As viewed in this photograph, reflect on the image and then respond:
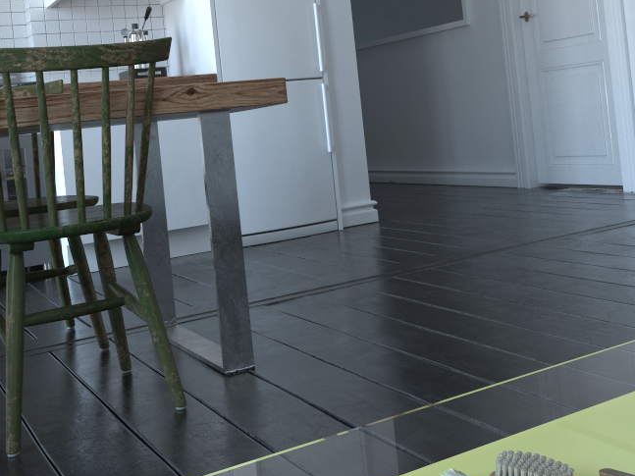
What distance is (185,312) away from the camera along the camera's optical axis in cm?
299

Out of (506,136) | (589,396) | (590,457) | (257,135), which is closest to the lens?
(257,135)

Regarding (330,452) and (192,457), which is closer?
(192,457)

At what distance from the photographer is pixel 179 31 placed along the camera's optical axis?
183 inches

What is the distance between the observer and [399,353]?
2242mm

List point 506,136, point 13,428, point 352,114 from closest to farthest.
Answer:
point 13,428 < point 352,114 < point 506,136

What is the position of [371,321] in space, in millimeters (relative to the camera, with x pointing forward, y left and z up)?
(2611, -160, -241)

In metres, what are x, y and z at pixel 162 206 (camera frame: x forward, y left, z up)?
(2.73, 0.48, 0.10)

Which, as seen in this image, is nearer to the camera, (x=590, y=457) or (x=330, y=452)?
(x=330, y=452)

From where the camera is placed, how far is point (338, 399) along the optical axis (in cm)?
195

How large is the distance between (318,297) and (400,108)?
162 inches

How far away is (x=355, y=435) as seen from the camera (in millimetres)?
7758

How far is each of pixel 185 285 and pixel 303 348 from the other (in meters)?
1.25

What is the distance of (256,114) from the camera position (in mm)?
4347

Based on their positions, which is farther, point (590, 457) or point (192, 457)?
point (590, 457)

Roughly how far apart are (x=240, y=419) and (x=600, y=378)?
592 cm

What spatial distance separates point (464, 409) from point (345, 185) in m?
3.53

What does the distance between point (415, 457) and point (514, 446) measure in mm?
1179

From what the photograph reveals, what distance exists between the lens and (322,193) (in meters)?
4.56

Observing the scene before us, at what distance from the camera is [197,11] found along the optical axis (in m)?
4.36

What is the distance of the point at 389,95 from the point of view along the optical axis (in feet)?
23.0

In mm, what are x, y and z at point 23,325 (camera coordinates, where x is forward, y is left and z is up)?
(1868, 611, -177)

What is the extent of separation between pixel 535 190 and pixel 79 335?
137 inches
